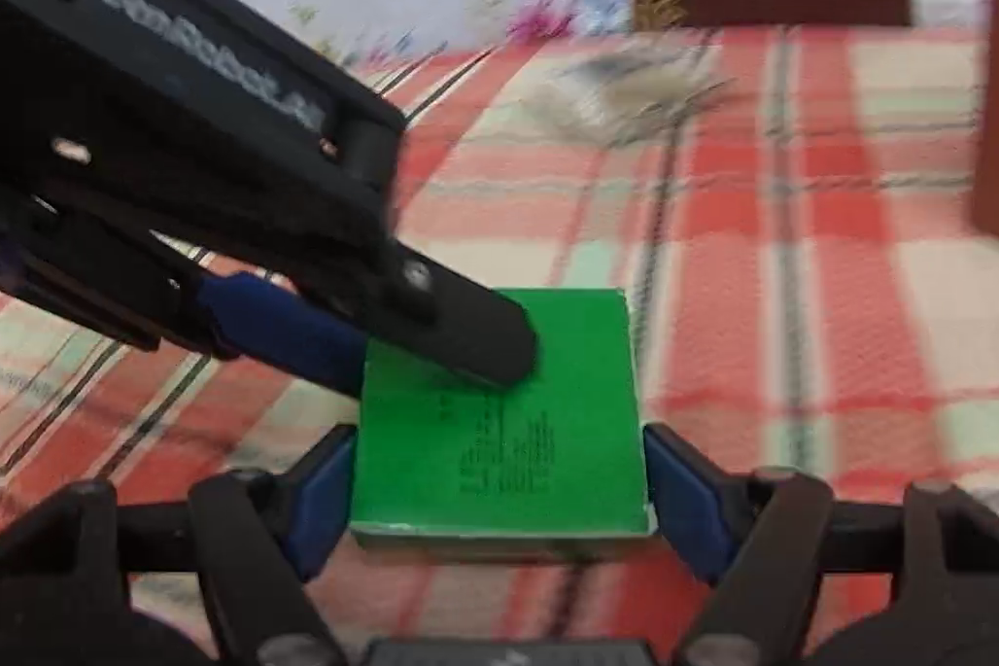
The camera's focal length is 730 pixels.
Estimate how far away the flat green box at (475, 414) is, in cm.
13.4
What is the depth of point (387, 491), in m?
0.121
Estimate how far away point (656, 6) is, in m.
0.476
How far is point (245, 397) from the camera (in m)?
0.221
